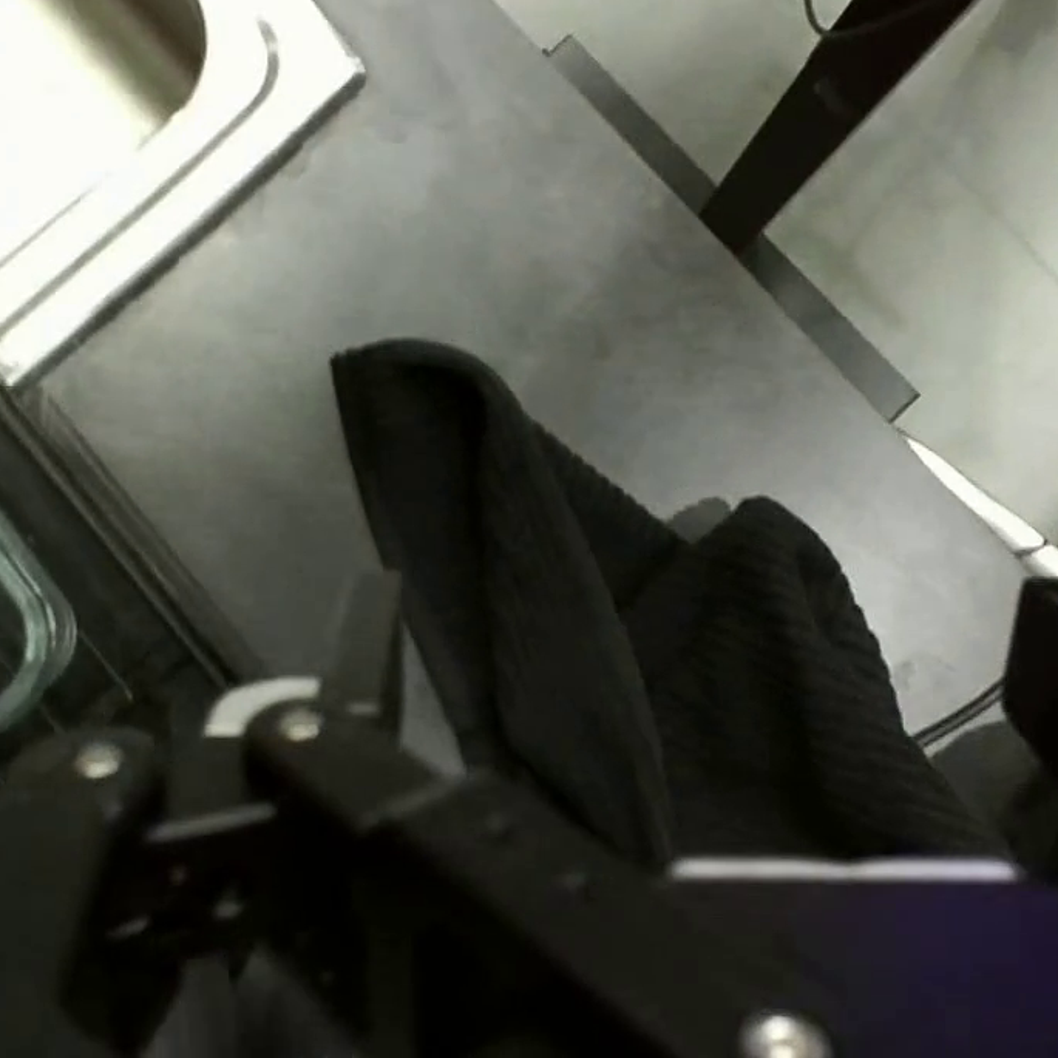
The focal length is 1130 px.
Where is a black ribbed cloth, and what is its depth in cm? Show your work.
Position in the image: (661, 681)
Edge pixels: (368, 519), (965, 806)
Apparent span = √((965 − 368)² + (806 − 519)²) = 662 px
True span ≈ 24.5 cm
Distance from the camera = focal length × true span / apparent span = 1130 × 24.5 / 662 = 41.8 cm
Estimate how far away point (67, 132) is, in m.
0.60
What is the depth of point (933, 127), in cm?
148.1
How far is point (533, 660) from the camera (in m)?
0.44
